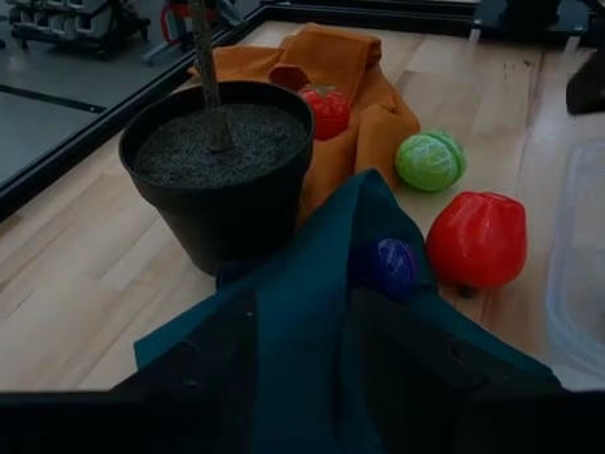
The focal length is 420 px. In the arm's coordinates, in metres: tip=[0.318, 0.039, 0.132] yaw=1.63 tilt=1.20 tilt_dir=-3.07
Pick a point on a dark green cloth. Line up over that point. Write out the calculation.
Dark green cloth: at (317, 279)
Going straight down, the gripper lands: below the image
Gap right in the image ≈ 0.011 m
Gap up in the image ≈ 0.070 m
Image right, in the arm's axes = (cos(yaw), sin(yaw)) = (cos(1.63), sin(1.63)) = (-0.059, 0.998)
Image up, in the arm's axes = (-sin(yaw), cos(yaw)) = (-0.998, -0.059)
Move = gap right · image right + gap up · image up = 0.011 · (-0.059, 0.998) + 0.070 · (-0.998, -0.059) = (-0.071, 0.007) m
Goal = tip + move = (0.318, 0.039) + (-0.071, 0.007) = (0.247, 0.046) m
Distance to move = √((-0.071)² + 0.007²) = 0.071 m
Lined up already (within 0.02 m)? 0.071 ≥ 0.02, so no
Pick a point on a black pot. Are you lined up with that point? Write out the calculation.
Black pot: at (220, 162)
Going straight down, the gripper lands: below the image
Gap right in the image ≈ -0.041 m
Gap up in the image ≈ 0.155 m
Image right, in the arm's axes = (cos(yaw), sin(yaw)) = (cos(1.63), sin(1.63)) = (-0.059, 0.998)
Image up, in the arm's axes = (-sin(yaw), cos(yaw)) = (-0.998, -0.059)
Move = gap right · image right + gap up · image up = -0.041 · (-0.059, 0.998) + 0.155 · (-0.998, -0.059) = (-0.152, -0.050) m
Goal = tip + move = (0.318, 0.039) + (-0.152, -0.050) = (0.166, -0.011) m
Distance to move = √((-0.152)² + (-0.050)²) = 0.160 m
Lined up (within 0.02 m)? 0.160 ≥ 0.02, so no
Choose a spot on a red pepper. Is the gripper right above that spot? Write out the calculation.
Red pepper: at (477, 240)
Going straight down, the gripper lands: below the image
Gap right in the image ≈ 0.109 m
Gap up in the image ≈ 0.114 m
Image right, in the arm's axes = (cos(yaw), sin(yaw)) = (cos(1.63), sin(1.63)) = (-0.059, 0.998)
Image up, in the arm's axes = (-sin(yaw), cos(yaw)) = (-0.998, -0.059)
Move = gap right · image right + gap up · image up = 0.109 · (-0.059, 0.998) + 0.114 · (-0.998, -0.059) = (-0.120, 0.102) m
Goal = tip + move = (0.318, 0.039) + (-0.120, 0.102) = (0.198, 0.141) m
Distance to move = √((-0.120)² + 0.102²) = 0.157 m
Lined up (within 0.02 m)? 0.157 ≥ 0.02, so no
